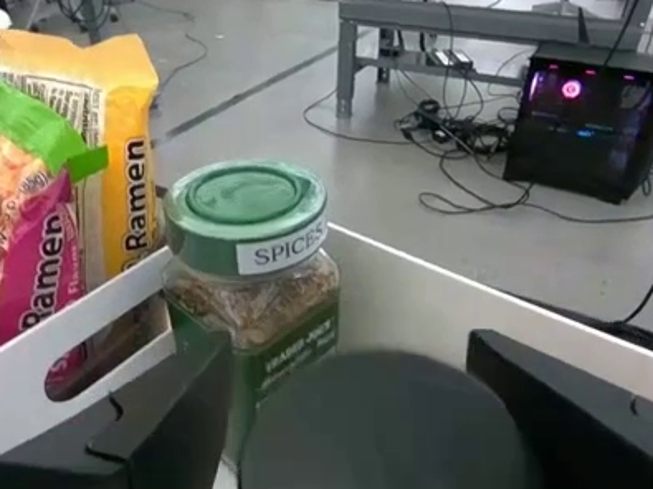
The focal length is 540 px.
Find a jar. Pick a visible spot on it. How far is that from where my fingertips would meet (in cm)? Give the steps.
Where the fingertips would meet: pixel (349, 351), depth ≈ 10.9 cm
Jar: pixel (252, 273), depth ≈ 13.5 cm
Forward = object depth - fingertip depth = 13.5 - 10.9 = 2.6 cm
Right of the fingertips ≈ -2.2 cm
Down from the fingertips ≈ -1.5 cm
Total distance = √(forward² + right² + down²) = √(2.6² + (-2.2)² + (-1.5)²) = 3.7 cm
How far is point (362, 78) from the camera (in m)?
3.091
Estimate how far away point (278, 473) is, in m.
0.077
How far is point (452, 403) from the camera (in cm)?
8.3
